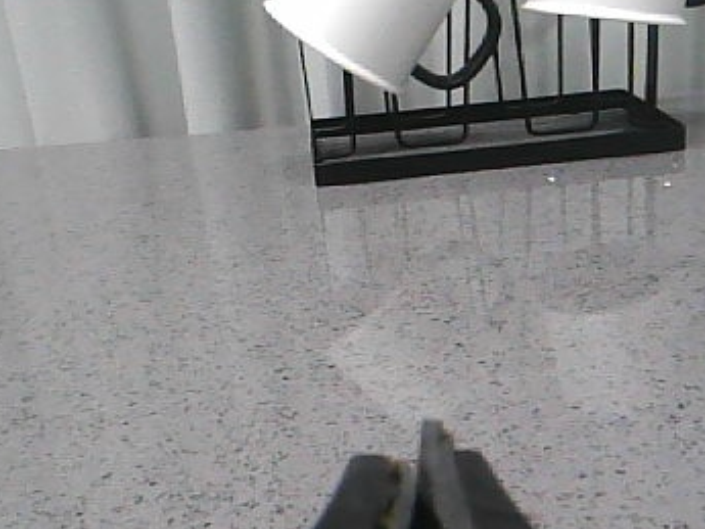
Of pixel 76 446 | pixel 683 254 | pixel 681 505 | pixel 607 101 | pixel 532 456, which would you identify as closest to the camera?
pixel 681 505

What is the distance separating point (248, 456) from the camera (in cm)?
31.9

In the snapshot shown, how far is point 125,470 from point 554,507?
0.440 ft

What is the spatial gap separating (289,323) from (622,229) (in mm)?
176

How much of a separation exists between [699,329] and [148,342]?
0.218 meters

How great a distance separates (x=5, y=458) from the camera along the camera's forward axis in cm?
33.6

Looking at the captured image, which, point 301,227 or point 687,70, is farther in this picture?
point 687,70

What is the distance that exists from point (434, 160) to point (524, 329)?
0.778ft

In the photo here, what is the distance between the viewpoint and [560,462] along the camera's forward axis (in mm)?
297

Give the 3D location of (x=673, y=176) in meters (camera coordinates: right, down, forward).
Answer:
(0.180, -0.049, 0.558)

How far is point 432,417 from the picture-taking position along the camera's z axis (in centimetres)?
33.0

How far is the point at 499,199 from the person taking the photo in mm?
552

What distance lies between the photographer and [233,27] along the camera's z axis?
0.767m

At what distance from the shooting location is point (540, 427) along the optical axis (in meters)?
0.317

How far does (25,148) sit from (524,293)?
489 mm

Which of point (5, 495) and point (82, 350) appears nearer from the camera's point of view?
point (5, 495)

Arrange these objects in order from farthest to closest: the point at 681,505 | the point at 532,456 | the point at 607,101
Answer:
the point at 607,101, the point at 532,456, the point at 681,505

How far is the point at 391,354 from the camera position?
1.243 ft

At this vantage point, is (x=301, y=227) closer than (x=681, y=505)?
No

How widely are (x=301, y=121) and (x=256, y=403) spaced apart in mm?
470

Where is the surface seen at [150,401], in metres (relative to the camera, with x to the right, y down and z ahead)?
(-0.072, 0.049, 0.363)

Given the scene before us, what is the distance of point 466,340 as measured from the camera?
0.385 metres

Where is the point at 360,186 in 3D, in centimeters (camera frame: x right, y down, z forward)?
(0.5, -4.6, 59.9)
